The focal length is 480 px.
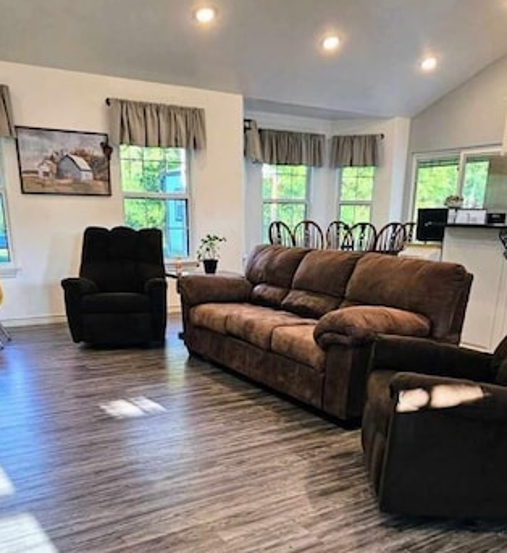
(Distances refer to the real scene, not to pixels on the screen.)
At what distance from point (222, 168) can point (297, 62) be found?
1537mm

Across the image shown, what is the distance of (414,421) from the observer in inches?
68.3

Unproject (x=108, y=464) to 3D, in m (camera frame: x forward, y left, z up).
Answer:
(2.35, 0.71, -0.92)

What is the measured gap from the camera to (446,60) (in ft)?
19.6

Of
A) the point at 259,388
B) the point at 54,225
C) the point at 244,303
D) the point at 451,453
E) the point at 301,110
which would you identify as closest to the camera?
the point at 451,453

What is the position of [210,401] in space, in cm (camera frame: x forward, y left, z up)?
(313, 28, -82)

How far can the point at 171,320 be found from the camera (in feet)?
18.6

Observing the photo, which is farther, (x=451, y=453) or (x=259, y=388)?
(x=259, y=388)

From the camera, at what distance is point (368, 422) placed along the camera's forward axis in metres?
2.14

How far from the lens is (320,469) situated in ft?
7.60

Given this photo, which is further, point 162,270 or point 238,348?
point 162,270

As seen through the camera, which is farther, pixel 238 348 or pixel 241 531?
pixel 238 348

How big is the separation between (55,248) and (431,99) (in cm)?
539

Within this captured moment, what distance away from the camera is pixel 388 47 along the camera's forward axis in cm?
554

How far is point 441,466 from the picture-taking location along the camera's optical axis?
1769 mm

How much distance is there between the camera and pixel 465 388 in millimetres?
1698

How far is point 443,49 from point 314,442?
5.15 metres

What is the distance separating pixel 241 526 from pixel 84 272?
10.8 feet

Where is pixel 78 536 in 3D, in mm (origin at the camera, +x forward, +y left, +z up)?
(1843, 670, -995)

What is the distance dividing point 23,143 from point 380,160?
489 centimetres

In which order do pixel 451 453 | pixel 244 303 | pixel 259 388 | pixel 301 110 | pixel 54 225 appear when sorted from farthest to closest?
pixel 301 110 > pixel 54 225 > pixel 244 303 > pixel 259 388 > pixel 451 453

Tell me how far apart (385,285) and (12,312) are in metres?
4.02

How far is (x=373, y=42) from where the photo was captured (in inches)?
213
